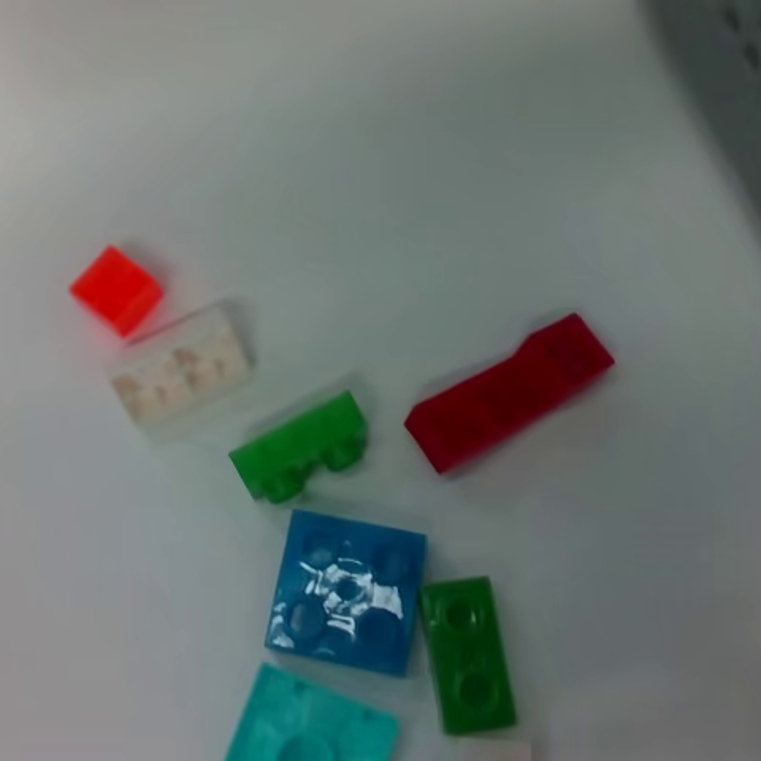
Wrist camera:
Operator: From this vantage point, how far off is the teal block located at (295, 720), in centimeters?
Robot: Estimated at 20.3 cm.
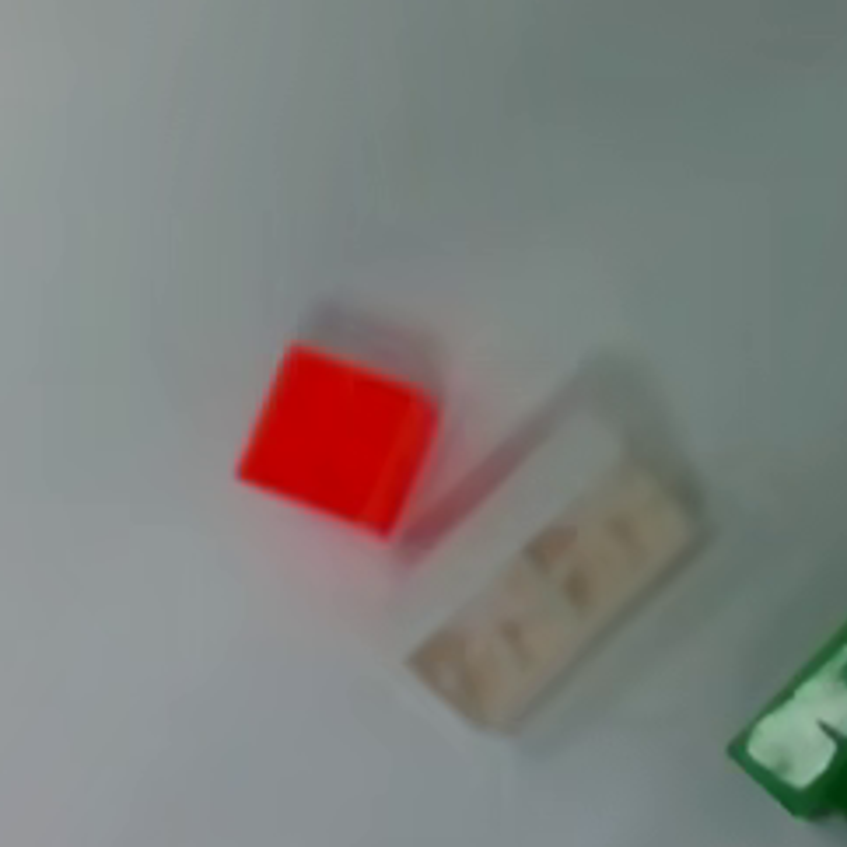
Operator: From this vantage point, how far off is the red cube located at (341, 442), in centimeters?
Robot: Estimated at 21.9 cm.
